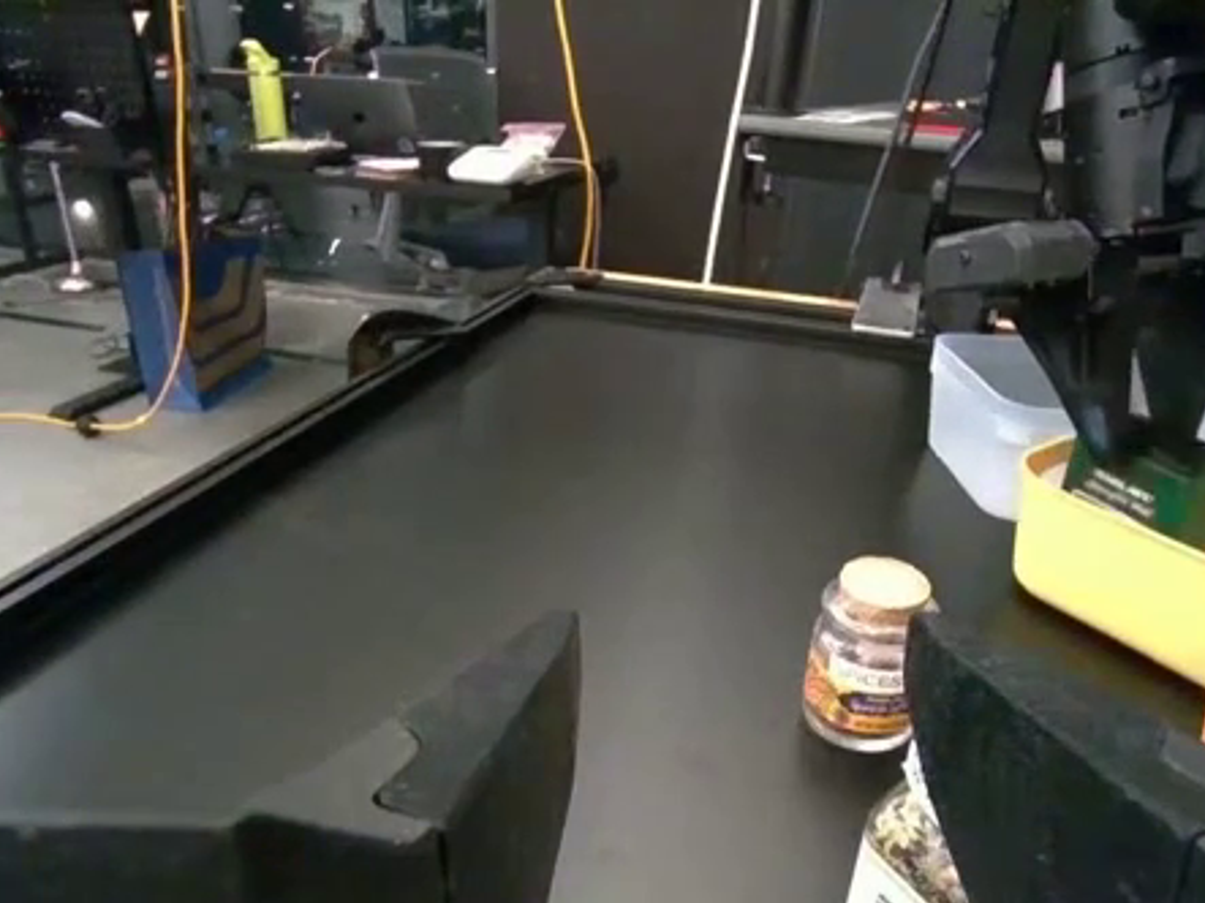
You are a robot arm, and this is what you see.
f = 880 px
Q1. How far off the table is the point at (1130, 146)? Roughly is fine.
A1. 0.19 meters

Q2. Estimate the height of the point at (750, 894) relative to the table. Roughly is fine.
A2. 0.00 meters

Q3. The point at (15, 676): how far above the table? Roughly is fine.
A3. 0.00 meters

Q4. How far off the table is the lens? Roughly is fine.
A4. 0.22 meters

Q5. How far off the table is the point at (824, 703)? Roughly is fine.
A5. 0.02 meters

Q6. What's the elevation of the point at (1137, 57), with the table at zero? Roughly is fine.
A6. 0.22 meters

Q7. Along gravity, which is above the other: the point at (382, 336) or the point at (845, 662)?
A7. the point at (845, 662)

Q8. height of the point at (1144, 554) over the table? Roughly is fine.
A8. 0.05 meters

